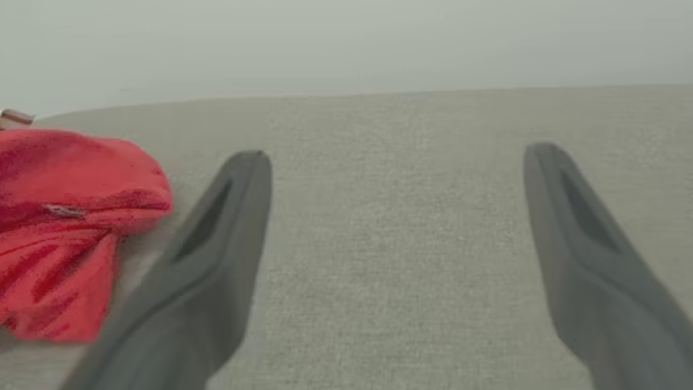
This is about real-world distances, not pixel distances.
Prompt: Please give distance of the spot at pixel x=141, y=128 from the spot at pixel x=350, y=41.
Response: Roughly 26.0 centimetres in a straight line.

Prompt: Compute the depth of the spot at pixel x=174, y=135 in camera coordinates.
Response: I'd estimate 47.2 centimetres.

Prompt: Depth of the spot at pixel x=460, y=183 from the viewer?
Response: Roughly 36.7 centimetres.

